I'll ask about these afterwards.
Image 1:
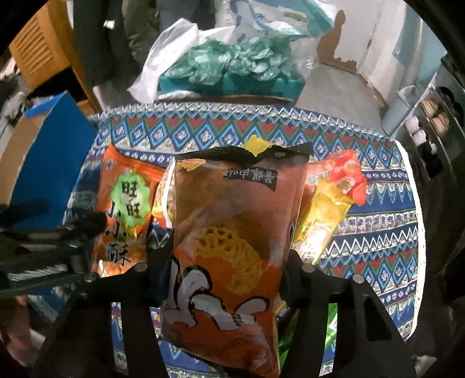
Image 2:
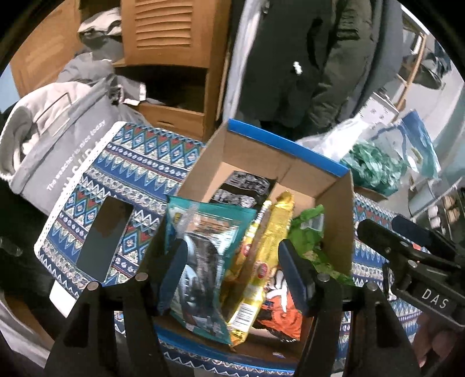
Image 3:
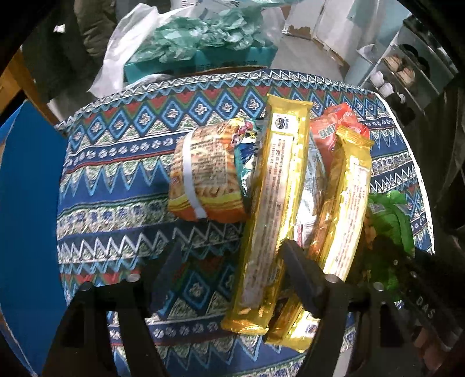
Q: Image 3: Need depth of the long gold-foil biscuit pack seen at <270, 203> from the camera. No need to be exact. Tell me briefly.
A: Estimated at 124 millimetres.
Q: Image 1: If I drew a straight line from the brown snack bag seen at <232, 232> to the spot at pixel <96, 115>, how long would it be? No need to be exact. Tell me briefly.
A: That's roughly 376 millimetres.
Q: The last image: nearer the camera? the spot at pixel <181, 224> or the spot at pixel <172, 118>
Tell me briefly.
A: The closer one is the spot at pixel <181, 224>.
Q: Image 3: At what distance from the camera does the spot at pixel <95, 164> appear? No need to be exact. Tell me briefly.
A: The spot at pixel <95, 164> sits about 164 millimetres away.
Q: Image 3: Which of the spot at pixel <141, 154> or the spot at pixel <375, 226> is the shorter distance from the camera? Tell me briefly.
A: It's the spot at pixel <375, 226>.
